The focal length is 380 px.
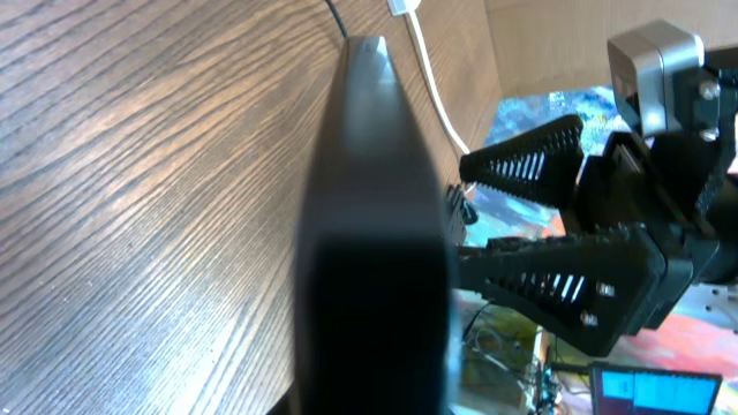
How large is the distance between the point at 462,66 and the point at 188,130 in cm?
55.5

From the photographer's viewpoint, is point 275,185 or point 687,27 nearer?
point 275,185

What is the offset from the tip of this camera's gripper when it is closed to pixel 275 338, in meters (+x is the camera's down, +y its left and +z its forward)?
(0.078, 0.081, 0.227)

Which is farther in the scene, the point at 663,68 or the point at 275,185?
the point at 275,185

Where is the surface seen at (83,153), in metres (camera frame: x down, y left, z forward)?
(-0.030, 0.158, 0.204)

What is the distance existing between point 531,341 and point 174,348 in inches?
58.13

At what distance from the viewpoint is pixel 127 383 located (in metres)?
0.225

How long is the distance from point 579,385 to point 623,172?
148.0 cm

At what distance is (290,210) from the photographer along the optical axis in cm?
33.5

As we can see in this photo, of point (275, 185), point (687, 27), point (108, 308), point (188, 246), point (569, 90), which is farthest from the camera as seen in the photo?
point (569, 90)

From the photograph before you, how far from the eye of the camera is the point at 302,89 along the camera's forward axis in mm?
344

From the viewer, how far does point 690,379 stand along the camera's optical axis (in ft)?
3.963

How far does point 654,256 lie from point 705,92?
0.218 feet

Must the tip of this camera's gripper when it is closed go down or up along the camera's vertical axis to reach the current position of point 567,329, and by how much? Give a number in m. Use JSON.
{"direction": "down", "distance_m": 0.023}

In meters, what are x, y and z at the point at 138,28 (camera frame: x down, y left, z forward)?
(-0.110, 0.141, 0.227)

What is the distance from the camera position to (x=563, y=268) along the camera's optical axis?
0.163 metres

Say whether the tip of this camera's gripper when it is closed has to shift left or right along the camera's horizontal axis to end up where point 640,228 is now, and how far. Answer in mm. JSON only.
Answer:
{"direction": "right", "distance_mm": 114}

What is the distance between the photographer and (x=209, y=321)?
0.271m

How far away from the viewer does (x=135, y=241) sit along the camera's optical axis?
0.228 m

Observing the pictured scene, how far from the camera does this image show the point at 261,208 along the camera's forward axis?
308 millimetres

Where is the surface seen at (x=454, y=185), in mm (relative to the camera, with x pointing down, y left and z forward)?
(-41, -149, 660)

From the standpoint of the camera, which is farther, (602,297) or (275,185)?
(275,185)

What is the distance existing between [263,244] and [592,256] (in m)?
0.239

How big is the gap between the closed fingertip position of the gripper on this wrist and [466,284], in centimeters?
10.2

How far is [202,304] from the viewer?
26.6 centimetres

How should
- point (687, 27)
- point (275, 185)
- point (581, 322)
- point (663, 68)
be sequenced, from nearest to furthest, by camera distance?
point (663, 68)
point (581, 322)
point (275, 185)
point (687, 27)

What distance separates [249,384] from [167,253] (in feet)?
0.700
